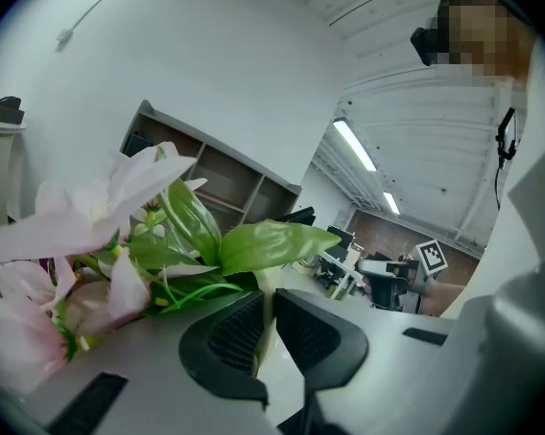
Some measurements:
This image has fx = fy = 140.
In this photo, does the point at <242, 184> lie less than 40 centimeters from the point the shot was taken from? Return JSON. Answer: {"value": false}
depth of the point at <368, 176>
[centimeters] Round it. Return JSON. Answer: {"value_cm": 319}
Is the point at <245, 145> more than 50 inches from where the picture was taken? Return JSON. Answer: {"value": false}
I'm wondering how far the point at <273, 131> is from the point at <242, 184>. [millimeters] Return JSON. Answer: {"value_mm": 375}
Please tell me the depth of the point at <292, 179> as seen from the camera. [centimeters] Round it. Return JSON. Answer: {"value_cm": 95}
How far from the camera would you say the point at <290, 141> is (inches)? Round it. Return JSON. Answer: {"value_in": 34}
